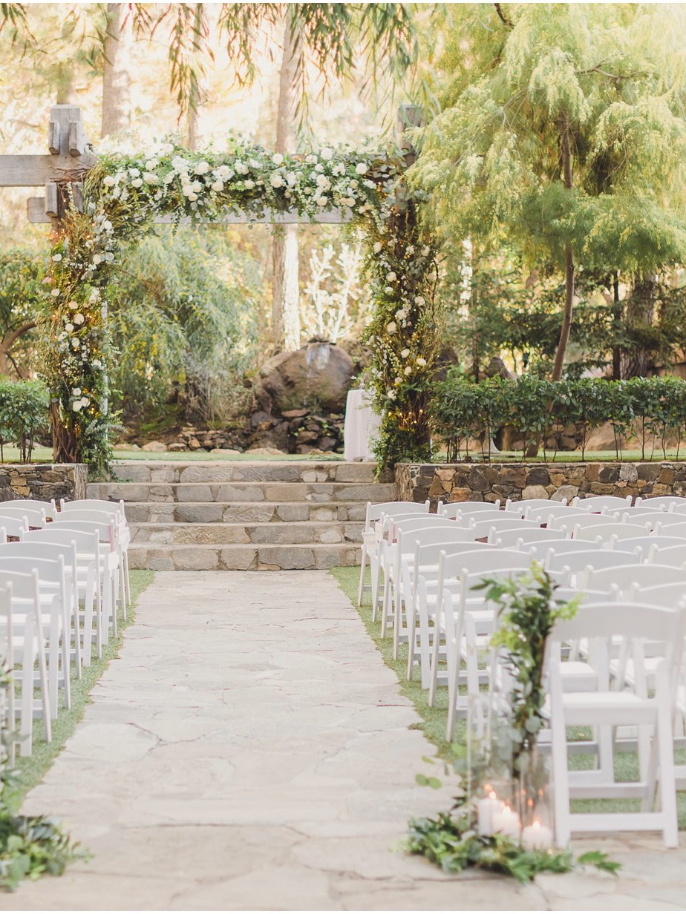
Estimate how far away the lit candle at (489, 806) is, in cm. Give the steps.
Edge pixels: (490, 786), (481, 834)
Actual size ≈ 15.6 cm
Size in the image = sqrt((490 - 481)^2 + (834 - 786)^2) = 49 px
Focal length ≈ 1160 px
Depth = focal length * actual size / size in the image = 1160 * 15.6 / 49 = 369.3 cm
